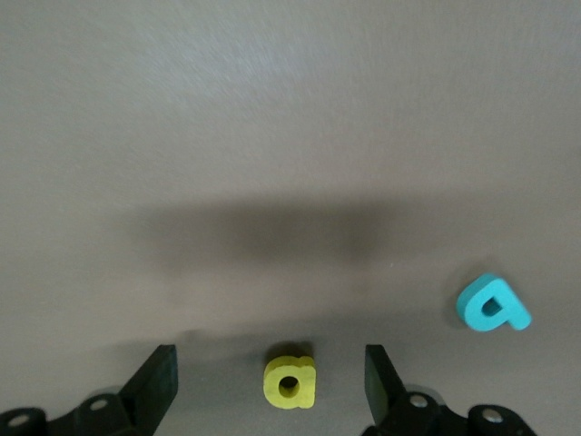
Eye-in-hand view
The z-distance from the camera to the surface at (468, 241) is 16.4 centimetres.
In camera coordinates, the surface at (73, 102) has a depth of 14.1 centimetres.
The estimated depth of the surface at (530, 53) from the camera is 14.8 centimetres.
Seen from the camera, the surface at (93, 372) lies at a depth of 16.6 centimetres.
